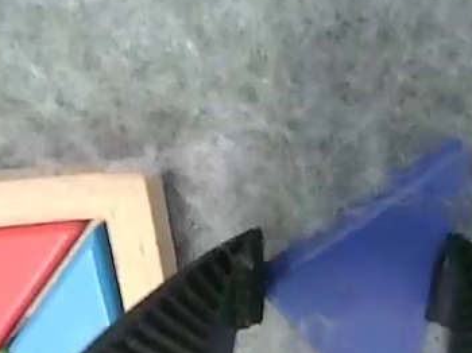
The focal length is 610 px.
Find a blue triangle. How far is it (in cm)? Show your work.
Pixel: (352, 284)
Endpoints: (291, 247), (429, 288)
Size in the image = √((429 - 291)² + (288 - 247)²) = 144 px
Physical size ≈ 2.8 cm
Depth = focal length × physical size / size in the image = 610 × 2.8 / 144 = 11.9 cm
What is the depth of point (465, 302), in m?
0.10
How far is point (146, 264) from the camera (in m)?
0.12
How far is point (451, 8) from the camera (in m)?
0.11
